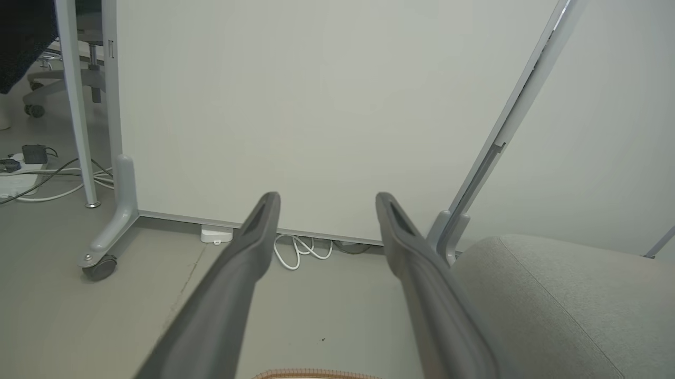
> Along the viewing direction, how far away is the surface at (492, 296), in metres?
About 0.518 m.
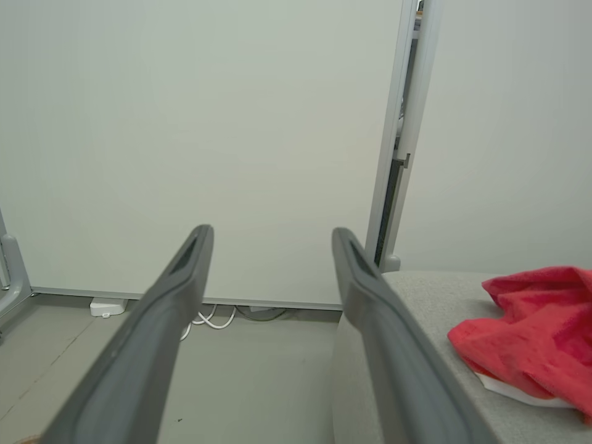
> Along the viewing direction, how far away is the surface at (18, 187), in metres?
About 0.701 m.
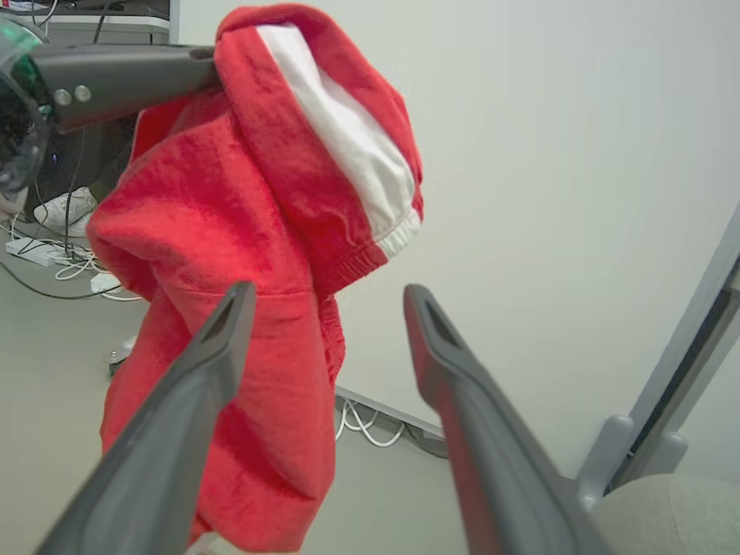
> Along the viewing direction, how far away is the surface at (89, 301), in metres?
About 1.056 m.
